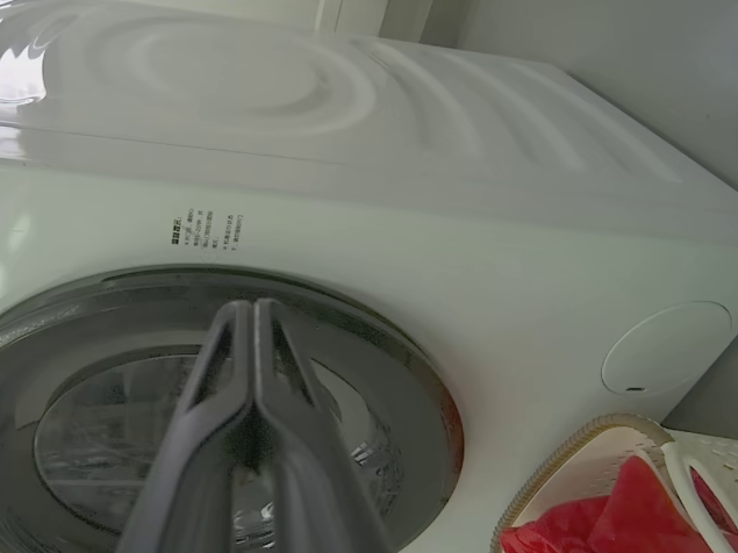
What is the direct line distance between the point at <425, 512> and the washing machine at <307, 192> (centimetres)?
35.6
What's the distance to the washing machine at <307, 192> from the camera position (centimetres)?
36.9
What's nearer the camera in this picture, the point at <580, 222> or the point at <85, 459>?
point at <580, 222>
